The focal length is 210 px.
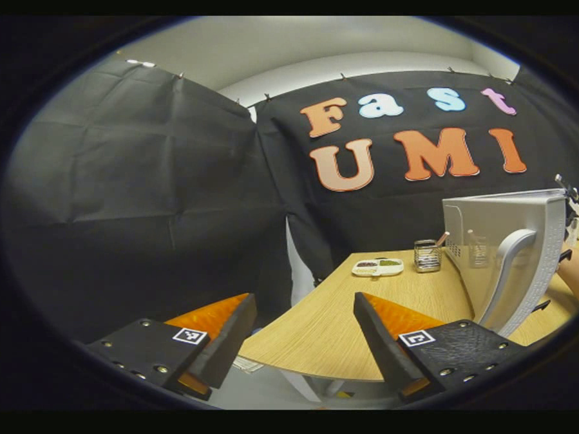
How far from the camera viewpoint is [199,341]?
0.069m

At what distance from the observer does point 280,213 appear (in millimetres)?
1158

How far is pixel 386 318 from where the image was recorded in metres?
0.098

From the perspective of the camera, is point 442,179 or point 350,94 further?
point 350,94

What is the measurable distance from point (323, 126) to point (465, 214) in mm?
962

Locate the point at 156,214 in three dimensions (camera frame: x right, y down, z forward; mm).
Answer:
(-447, -8, 590)

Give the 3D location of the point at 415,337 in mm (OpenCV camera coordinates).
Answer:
(57, 63, 65)

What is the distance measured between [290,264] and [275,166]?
0.686m

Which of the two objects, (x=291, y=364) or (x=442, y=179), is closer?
(x=291, y=364)

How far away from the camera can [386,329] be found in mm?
85

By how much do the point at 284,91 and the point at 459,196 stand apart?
5.218 ft

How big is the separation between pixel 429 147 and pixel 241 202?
0.949 m

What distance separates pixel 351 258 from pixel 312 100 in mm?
1143

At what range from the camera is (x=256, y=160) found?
1191 millimetres

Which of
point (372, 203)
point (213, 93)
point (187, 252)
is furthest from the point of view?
point (213, 93)

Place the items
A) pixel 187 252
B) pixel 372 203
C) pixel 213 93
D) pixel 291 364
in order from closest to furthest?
pixel 291 364, pixel 187 252, pixel 372 203, pixel 213 93

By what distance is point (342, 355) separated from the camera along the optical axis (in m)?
0.231

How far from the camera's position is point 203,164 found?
82.7 centimetres

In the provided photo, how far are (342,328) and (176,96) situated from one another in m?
1.276

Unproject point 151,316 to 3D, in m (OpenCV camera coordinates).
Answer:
(-0.454, 0.364, 0.482)

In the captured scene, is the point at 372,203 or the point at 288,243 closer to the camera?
the point at 372,203

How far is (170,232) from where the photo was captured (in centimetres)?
61.6

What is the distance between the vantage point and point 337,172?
1008 mm
